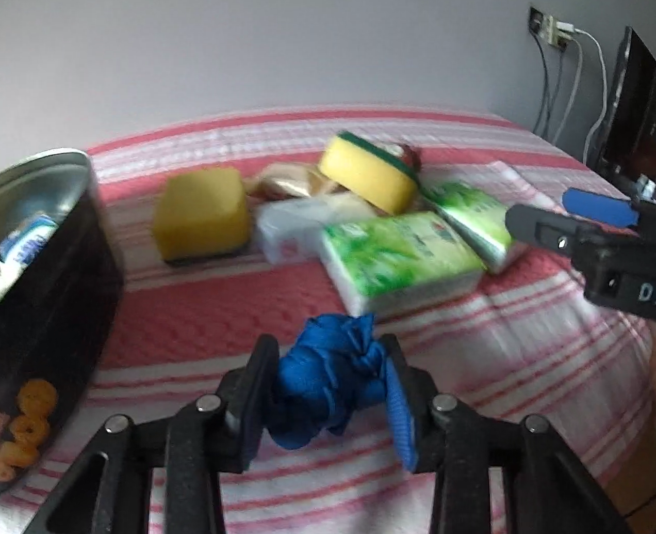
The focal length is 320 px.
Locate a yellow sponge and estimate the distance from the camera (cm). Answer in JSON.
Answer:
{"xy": [202, 216], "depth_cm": 16.2}

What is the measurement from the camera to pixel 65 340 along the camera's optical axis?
0.302 feet

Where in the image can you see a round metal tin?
[52,283]

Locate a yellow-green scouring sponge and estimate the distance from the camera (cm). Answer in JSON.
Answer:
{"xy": [370, 172], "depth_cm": 16.6}

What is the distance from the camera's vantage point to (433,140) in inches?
14.36

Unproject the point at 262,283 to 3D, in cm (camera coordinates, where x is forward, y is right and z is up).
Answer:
(16.7, -3.5, -0.9)

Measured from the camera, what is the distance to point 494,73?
1.728 ft

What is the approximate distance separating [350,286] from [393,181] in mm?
66

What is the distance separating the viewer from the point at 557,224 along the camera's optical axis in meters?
0.114

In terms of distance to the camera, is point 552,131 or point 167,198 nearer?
point 167,198

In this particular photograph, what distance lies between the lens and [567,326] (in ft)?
0.483

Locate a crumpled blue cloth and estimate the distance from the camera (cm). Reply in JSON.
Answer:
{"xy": [331, 389], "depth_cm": 9.0}

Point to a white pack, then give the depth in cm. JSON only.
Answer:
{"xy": [290, 229], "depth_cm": 16.6}

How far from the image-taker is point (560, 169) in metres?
0.353

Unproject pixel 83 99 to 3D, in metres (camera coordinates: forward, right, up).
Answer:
(0.330, -0.381, 0.259)

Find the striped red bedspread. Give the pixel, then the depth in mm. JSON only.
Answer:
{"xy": [212, 319], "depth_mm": 147}

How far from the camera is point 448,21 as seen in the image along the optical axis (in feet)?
1.407

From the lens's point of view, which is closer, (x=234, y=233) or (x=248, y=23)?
(x=234, y=233)

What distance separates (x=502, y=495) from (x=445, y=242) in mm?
126

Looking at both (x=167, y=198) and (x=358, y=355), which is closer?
(x=358, y=355)

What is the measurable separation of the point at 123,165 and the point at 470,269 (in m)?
0.358

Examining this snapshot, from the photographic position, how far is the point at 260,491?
3.53 inches

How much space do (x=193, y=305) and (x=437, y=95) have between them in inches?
23.48
